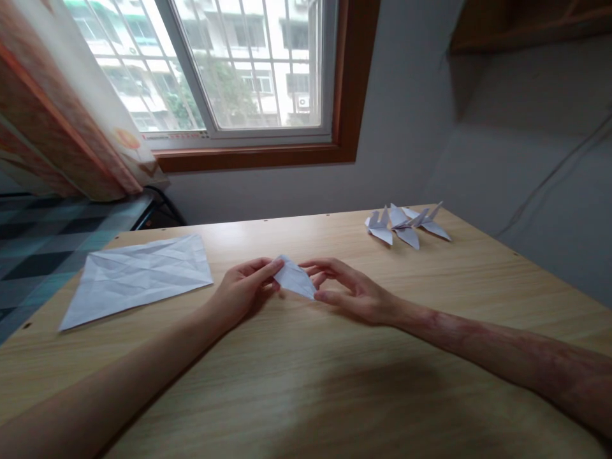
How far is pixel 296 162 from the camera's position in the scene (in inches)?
41.96

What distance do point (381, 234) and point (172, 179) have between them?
102.9cm

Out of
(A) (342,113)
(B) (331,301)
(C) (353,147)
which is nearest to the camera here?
(B) (331,301)

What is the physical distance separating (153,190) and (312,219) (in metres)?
0.81

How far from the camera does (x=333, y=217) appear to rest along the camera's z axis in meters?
0.58

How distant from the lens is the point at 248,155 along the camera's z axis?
1.02 meters

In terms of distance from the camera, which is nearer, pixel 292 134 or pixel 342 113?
pixel 342 113

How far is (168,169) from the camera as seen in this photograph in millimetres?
967

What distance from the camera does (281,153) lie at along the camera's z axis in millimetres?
1037

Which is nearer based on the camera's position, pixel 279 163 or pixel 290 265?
pixel 290 265

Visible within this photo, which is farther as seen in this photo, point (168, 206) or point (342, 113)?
point (168, 206)

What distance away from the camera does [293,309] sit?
1.085 ft

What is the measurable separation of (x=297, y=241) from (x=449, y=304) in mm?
330

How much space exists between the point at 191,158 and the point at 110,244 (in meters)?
0.67

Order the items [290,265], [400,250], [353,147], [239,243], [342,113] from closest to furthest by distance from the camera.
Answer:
1. [290,265]
2. [400,250]
3. [239,243]
4. [342,113]
5. [353,147]

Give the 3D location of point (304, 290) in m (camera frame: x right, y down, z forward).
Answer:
(-0.002, 0.111, 0.280)

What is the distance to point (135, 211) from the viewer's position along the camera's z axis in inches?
33.41

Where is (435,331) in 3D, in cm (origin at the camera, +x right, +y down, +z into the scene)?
(16.4, 17.2, 24.7)

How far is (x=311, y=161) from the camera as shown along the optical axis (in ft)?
3.48

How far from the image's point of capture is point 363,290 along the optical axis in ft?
0.89

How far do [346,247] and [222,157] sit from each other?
2.920 feet

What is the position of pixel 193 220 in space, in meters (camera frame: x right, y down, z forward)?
(-0.617, -0.067, 1.167)

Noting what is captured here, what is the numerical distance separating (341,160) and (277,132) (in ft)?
1.18
